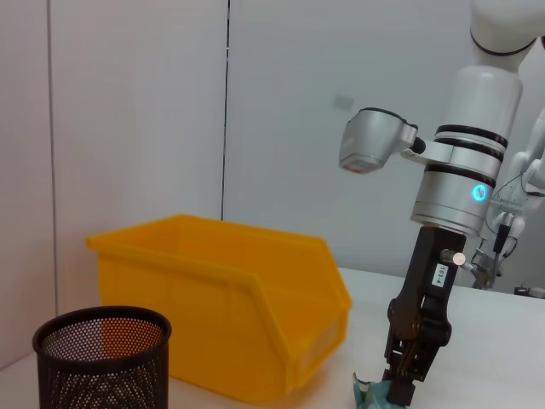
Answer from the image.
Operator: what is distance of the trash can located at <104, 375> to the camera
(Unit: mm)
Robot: Roughly 292 millimeters from the viewpoint.
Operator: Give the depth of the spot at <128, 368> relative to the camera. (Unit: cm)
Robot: 29.8 centimeters, roughly.
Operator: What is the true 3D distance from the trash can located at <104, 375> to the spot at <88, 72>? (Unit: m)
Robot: Roughly 0.350 meters in a straight line.
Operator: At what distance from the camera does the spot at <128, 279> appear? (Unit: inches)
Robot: Roughly 18.4 inches from the viewpoint.
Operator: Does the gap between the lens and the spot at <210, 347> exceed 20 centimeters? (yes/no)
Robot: Yes.
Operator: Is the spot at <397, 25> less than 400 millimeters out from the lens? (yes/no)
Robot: No.
